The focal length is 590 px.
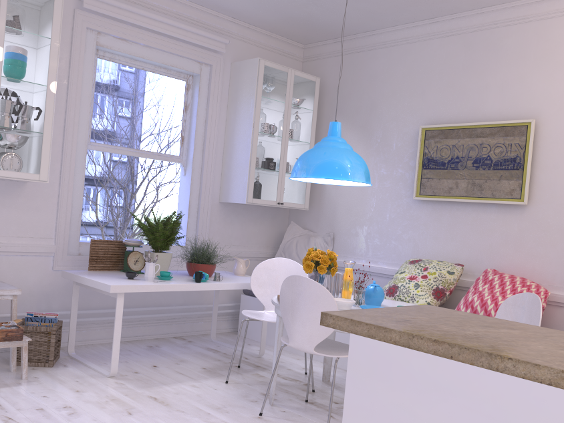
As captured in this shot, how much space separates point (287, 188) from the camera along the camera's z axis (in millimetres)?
5647

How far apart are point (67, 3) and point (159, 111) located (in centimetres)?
117

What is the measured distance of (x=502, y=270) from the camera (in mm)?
4548

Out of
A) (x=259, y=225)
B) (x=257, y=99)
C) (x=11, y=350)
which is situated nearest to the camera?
(x=11, y=350)

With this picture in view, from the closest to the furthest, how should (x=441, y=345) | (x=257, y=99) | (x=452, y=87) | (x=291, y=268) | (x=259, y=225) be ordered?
(x=441, y=345), (x=291, y=268), (x=452, y=87), (x=257, y=99), (x=259, y=225)

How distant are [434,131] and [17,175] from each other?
325cm

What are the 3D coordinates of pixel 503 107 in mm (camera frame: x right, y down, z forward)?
(1714, -801, 4646)

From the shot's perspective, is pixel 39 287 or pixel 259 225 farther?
pixel 259 225

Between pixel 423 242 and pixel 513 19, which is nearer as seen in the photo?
pixel 513 19

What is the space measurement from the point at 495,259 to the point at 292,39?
2949 mm

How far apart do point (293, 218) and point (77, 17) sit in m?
2.83

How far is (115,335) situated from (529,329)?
2655 mm

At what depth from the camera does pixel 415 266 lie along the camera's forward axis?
4757mm

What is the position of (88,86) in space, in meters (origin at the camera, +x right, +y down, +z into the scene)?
(-1.52, -0.98, 4.66)

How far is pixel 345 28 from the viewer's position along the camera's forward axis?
552 cm

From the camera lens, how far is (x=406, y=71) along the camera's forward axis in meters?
5.31

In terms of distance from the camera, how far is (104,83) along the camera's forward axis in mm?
4869

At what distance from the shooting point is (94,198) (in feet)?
27.1

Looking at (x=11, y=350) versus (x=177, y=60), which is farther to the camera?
(x=177, y=60)

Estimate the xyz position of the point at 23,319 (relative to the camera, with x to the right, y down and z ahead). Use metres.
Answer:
(-1.82, 0.76, 4.12)

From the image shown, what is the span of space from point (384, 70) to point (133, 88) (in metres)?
2.26

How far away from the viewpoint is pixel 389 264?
528cm

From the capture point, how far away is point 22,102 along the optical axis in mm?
3891
